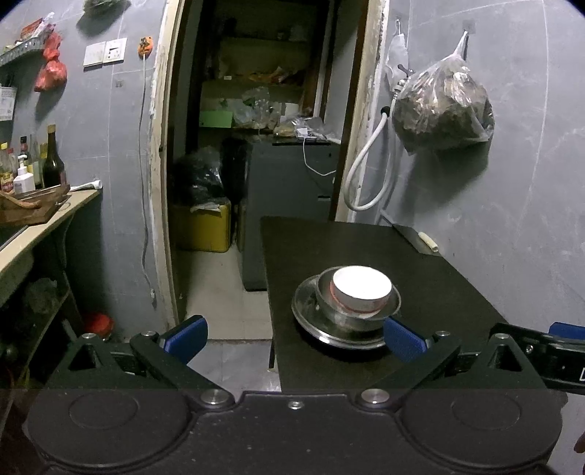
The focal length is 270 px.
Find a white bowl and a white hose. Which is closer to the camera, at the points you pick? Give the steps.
White bowl: pixel (360, 287), depth ≈ 36.9 cm
White hose: pixel (362, 154), depth ≈ 82.8 cm
Depths: 36.9 < 82.8
Answer: white bowl
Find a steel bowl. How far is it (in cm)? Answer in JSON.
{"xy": [350, 320], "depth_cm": 34.4}
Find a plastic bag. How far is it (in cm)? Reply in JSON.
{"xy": [441, 109], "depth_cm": 49.1}
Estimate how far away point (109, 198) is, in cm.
84.3
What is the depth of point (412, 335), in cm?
11.3
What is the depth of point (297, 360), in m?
0.333
